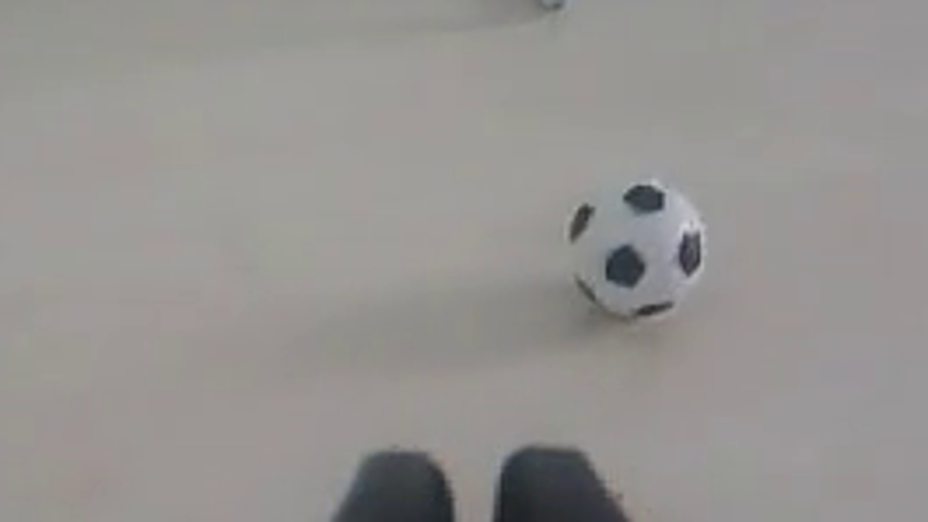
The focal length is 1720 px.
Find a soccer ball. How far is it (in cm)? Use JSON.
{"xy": [635, 239], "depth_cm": 43.4}
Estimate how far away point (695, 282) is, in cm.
45.0
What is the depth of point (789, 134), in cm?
51.2
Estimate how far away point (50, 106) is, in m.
0.53
